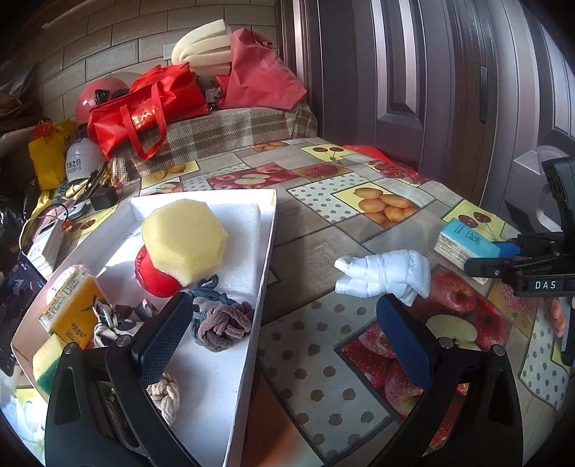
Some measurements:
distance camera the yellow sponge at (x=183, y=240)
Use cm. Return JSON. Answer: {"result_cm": 13.9}
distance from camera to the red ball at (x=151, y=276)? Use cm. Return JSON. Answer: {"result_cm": 15.0}
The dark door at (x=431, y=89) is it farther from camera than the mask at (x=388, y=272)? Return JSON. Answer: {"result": true}
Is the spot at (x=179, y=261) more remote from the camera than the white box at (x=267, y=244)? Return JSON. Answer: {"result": false}
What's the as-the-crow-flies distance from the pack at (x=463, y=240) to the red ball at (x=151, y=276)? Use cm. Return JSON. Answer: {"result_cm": 28.0}
